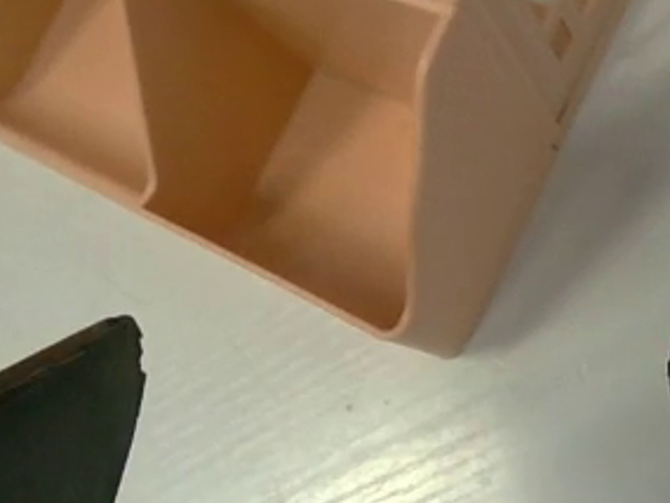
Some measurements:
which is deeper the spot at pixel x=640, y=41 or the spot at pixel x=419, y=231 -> the spot at pixel x=640, y=41
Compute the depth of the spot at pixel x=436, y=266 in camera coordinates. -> 20.4cm
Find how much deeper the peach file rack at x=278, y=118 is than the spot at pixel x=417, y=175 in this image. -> 8.9cm
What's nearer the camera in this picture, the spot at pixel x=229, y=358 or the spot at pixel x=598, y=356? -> the spot at pixel x=598, y=356
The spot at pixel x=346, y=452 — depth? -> 25.1cm
